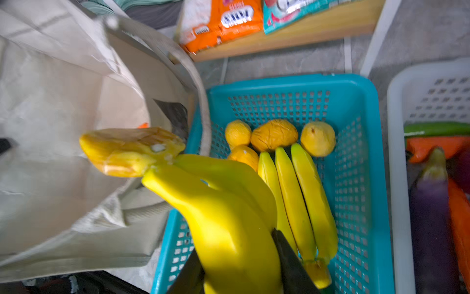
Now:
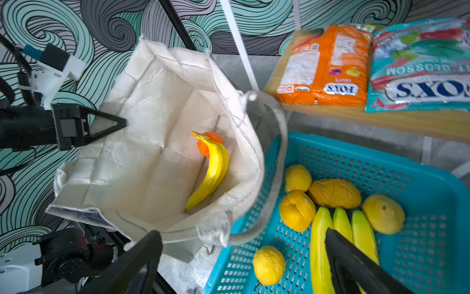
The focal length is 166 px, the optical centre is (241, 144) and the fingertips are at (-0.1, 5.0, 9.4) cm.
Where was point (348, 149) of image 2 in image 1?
[268, 84]
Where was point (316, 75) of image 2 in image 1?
[212, 9]
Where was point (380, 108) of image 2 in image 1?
[275, 24]
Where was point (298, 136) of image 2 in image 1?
[221, 88]
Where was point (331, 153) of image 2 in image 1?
[256, 95]
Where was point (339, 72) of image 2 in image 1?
out of view
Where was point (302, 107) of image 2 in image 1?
[208, 51]
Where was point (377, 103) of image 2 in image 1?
[272, 19]
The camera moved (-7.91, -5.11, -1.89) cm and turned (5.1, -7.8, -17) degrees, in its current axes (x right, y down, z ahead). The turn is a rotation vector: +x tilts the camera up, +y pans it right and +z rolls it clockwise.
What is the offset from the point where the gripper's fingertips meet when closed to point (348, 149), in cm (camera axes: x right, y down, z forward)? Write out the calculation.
In image 1: (268, 84)
Lens distortion: small
Corrected for the turn = (268, 84) rotated by (-5.1, 7.8, 17) degrees = (305, 112)
Disparity in x = 305 - 348 = -43 px
Pixels from centre = 305 - 241 = 64 px
Depth = (focal length * move right - pixels from centre * move ahead) / disparity = (166 * (-7.91) - 64 * (-1.89)) / (-43) = (-1313.06 - (-120.96)) / (-43) = -1192.1 / (-43) = 27.7 cm
Right of the camera ~ 18.0 cm
Down from the camera ~ 0.7 cm
Offset = (right, down, depth) - fingertips = (18.0, 0.7, 27.7) - (-0.1, 5.0, 9.4) = (18.1, -4.3, 18.3) cm
Between the fingers? no
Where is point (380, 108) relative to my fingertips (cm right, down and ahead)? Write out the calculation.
In image 1: (275, 24)
Lens distortion: small
Corrected for the turn = (275, 24) rotated by (-5.1, 7.8, 17) degrees = (328, 58)
Disparity in x = 328 - 380 = -52 px
Pixels from centre = 328 - 241 = 87 px
Depth = (focal length * move right - pixels from centre * move ahead) / disparity = (166 * (-7.91) - 87 * (-1.89)) / (-52) = (-1313.06 - (-164.43)) / (-52) = -1148.63 / (-52) = 22.1 cm
Right of the camera ~ 18.6 cm
Down from the camera ~ -4.5 cm
Offset = (right, down, depth) - fingertips = (18.6, -4.5, 22.1) - (-0.1, 5.0, 9.4) = (18.7, -9.5, 12.7) cm
Between the fingers? no
